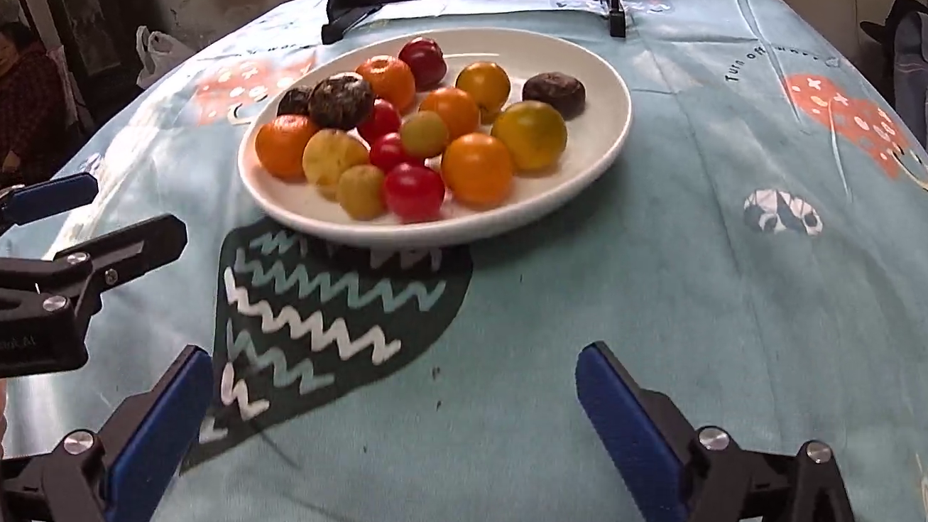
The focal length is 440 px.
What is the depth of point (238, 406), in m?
0.175
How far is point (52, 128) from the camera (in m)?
1.422
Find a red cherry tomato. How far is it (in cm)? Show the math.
Location: (413, 192)
Opposite edges: (383, 193), (444, 193)
Apparent span = 444 − 383 = 61 px
Physical span ≈ 3.0 cm
Depth = focal length × physical span / apparent span = 440 × 3.0 / 61 = 21.6 cm
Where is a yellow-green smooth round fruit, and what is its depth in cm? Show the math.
Location: (331, 153)
Opposite edges: (309, 183), (351, 136)
Apparent span = √((351 − 309)² + (183 − 136)²) = 63 px
Physical span ≈ 3.5 cm
Depth = focal length × physical span / apparent span = 440 × 3.5 / 63 = 24.4 cm
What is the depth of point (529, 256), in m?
0.202
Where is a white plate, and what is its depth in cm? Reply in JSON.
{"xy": [468, 224], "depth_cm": 17.8}
